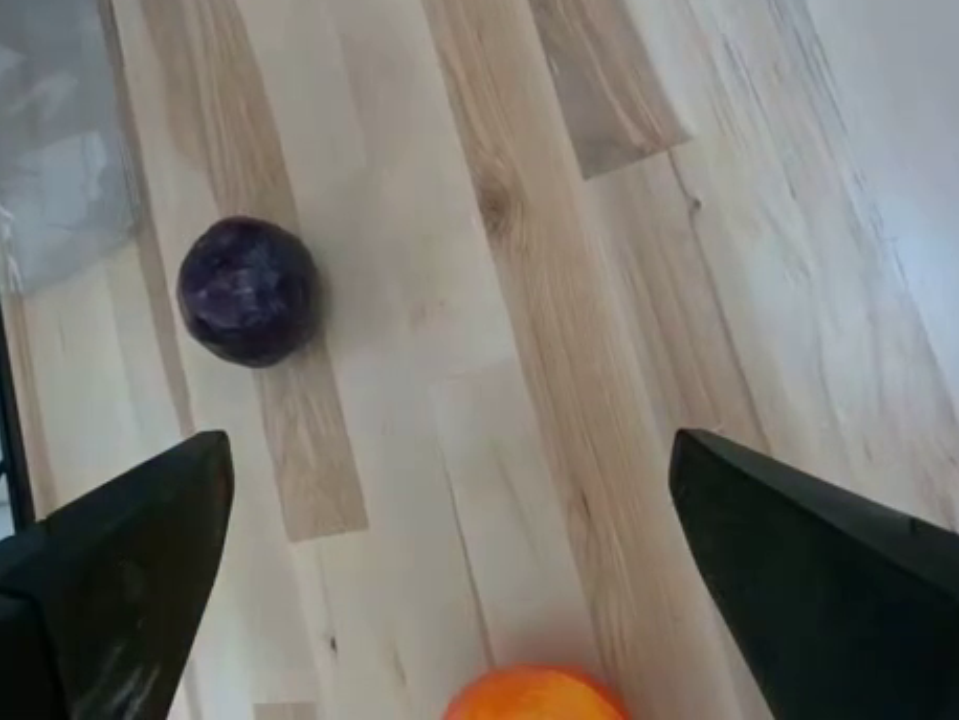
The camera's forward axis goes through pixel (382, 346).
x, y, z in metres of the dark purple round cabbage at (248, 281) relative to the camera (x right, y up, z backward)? [-0.058, 0.027, -0.279]
